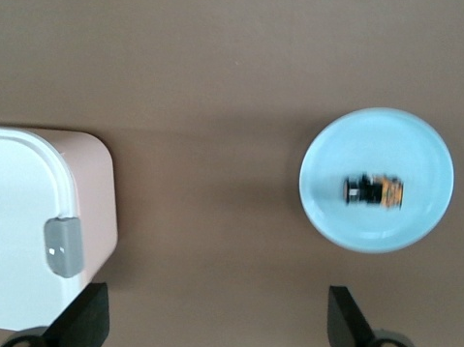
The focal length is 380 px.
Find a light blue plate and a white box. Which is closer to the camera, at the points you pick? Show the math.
Light blue plate: pixel (378, 140), depth ~ 46.3 cm
White box: pixel (25, 222), depth ~ 39.1 cm
Depths: 39.1 < 46.3
Closer to the camera: white box
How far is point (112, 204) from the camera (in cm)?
52.1
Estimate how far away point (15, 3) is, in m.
0.49
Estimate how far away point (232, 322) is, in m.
0.57
